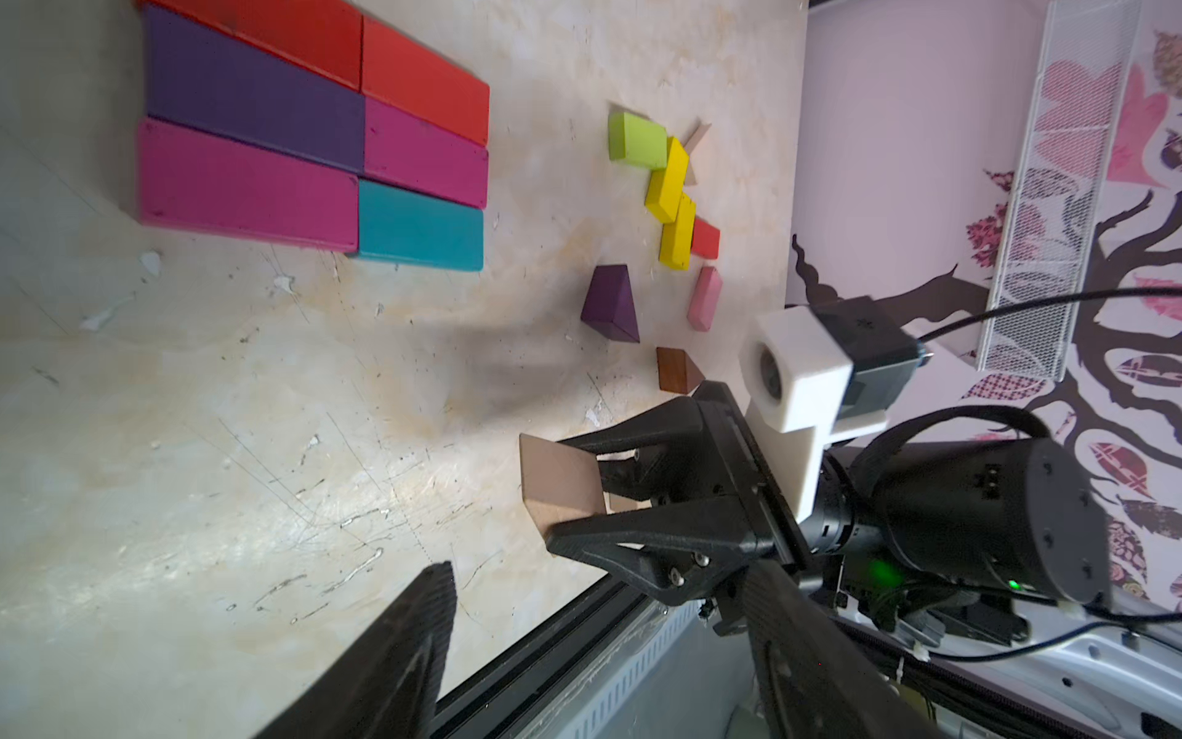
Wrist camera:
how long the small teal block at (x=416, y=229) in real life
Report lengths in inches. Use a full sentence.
The estimated length of the small teal block at (x=416, y=229) is 2.2 inches.

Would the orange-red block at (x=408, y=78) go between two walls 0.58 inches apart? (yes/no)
No.

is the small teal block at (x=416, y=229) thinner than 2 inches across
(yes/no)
Yes.

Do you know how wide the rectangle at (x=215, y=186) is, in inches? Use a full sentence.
Side to side, the width of the rectangle at (x=215, y=186) is about 1.1 inches.

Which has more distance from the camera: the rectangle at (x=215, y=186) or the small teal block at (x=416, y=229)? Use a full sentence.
From the camera's viewpoint, the farther of the small teal block at (x=416, y=229) and the rectangle at (x=215, y=186) is the small teal block.

